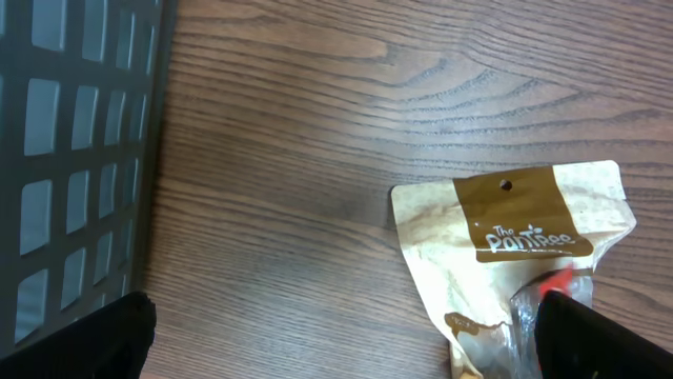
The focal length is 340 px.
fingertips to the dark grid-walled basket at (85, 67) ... 14.0 cm
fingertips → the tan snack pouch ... 17.0 cm
